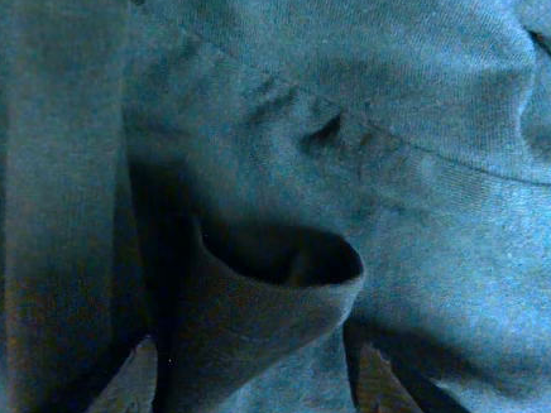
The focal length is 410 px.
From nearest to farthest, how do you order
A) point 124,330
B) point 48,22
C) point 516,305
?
point 48,22, point 124,330, point 516,305

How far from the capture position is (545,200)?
102mm

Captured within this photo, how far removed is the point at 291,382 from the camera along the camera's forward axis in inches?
4.65

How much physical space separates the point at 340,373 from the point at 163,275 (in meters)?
0.06

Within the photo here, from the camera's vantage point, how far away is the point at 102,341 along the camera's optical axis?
0.09 meters

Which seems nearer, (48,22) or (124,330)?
(48,22)

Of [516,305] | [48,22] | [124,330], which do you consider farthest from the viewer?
[516,305]

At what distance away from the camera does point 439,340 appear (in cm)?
11.9

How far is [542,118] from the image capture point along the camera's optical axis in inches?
4.07

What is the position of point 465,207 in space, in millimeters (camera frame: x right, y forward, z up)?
(47, 103, 0)

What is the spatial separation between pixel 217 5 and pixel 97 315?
73 mm

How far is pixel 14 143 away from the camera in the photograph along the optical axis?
0.08 m

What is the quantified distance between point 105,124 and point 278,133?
0.131 ft

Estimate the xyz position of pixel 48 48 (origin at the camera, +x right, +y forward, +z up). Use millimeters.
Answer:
(-43, 75, 30)

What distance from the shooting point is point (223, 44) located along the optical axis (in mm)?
93

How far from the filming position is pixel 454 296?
115 mm

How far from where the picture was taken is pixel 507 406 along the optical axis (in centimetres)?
12.5

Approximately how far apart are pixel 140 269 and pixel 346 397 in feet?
0.23

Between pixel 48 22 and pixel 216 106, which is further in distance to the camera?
pixel 216 106

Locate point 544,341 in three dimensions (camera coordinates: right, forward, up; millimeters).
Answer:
(79, 122, -40)

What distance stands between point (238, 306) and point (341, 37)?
65 millimetres

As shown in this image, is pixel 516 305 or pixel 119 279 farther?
pixel 516 305

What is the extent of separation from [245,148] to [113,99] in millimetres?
33
